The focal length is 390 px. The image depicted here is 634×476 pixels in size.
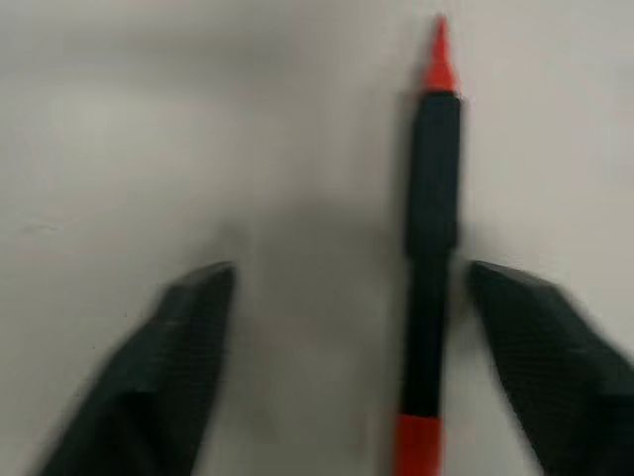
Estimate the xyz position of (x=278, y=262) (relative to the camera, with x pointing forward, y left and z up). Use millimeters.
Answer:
(106, 10, -6)

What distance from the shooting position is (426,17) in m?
0.118

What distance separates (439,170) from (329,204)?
3.1 cm

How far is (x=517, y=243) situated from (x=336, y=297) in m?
0.052

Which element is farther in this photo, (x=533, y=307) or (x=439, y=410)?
(x=439, y=410)

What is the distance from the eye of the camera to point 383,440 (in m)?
0.102

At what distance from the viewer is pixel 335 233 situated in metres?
0.108

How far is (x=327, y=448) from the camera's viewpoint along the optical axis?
0.322ft

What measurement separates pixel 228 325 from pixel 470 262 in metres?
0.066

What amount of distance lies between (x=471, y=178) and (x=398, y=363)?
0.055 metres

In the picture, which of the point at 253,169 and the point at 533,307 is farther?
the point at 253,169

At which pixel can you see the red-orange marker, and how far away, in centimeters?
(428, 239), 10.4 centimeters

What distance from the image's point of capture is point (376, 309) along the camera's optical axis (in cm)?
10.5

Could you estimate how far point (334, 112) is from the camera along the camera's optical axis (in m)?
0.114

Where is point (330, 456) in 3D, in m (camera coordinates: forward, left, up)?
(0.098, -0.003, -0.055)

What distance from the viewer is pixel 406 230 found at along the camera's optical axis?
106mm

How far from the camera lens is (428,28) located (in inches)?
4.61
